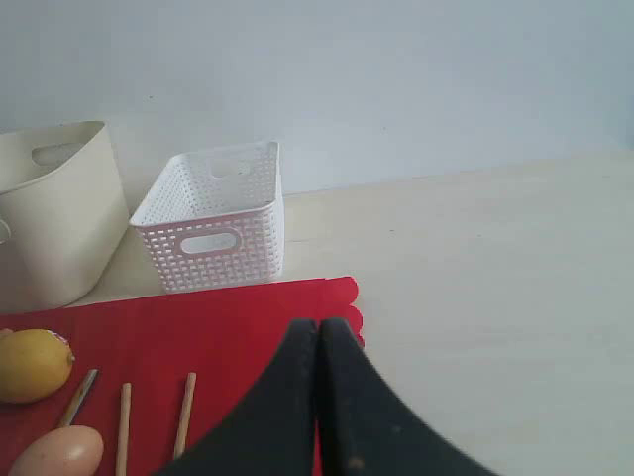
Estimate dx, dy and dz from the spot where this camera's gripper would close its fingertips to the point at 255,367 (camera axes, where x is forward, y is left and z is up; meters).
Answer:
(0.273, 0.050, -0.085)

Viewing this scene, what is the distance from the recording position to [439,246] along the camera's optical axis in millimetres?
528

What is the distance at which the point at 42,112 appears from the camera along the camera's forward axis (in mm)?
652

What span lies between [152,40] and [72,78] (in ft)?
0.389

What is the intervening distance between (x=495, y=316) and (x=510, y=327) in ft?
0.053

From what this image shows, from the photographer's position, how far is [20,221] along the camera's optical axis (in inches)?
18.31

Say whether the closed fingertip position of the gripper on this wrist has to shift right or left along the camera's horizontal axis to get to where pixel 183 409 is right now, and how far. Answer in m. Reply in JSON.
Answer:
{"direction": "left", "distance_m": 0.099}

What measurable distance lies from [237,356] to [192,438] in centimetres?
7.9

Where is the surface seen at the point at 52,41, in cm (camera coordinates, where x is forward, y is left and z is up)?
(60.3, 32.2, 21.8)

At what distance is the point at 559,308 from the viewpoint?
419 millimetres

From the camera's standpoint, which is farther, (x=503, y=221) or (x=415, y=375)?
(x=503, y=221)

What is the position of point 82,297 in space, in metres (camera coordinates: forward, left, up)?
(0.531, 0.251, -0.084)

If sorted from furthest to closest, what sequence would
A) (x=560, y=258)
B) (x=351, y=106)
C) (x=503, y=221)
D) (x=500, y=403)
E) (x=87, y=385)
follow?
(x=351, y=106) > (x=503, y=221) > (x=560, y=258) > (x=87, y=385) > (x=500, y=403)

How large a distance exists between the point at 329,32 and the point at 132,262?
0.363 m

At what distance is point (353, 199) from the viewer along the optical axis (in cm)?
65.6

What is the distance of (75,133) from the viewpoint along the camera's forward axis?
0.664m

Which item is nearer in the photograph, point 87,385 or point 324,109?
point 87,385

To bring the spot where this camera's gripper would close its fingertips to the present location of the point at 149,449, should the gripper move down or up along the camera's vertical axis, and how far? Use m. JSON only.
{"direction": "down", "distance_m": 0.124}

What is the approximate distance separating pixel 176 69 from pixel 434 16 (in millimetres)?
323

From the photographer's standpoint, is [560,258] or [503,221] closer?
[560,258]

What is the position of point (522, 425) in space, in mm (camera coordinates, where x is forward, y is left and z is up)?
(325, -137, -136)

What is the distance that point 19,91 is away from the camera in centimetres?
63.7

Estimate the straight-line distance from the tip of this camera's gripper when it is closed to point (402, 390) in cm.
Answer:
26.7

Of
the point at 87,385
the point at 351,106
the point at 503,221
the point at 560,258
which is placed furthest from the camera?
the point at 351,106

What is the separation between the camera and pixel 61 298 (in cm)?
51.7

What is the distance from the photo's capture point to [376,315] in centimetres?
44.0

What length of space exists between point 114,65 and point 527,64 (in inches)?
20.40
